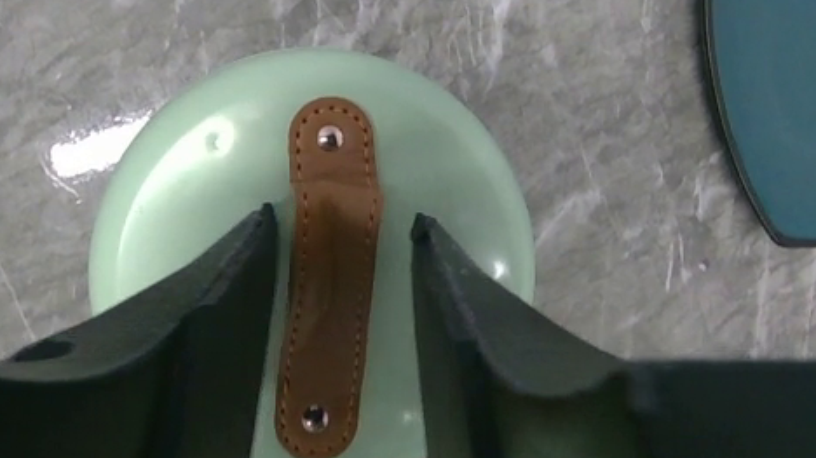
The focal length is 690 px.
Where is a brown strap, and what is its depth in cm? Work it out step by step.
Location: (332, 164)
Endpoints: (289, 277), (371, 281)
Span in pixels = sqrt((371 - 289)^2 + (281 - 277)^2) = 82 px
Real span ≈ 1.8 cm
Distance from the camera = focal length * real span / span in pixels = 690 * 1.8 / 82 = 15.1 cm
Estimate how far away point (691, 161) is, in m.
0.349
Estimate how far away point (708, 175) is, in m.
0.350
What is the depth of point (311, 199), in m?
0.152
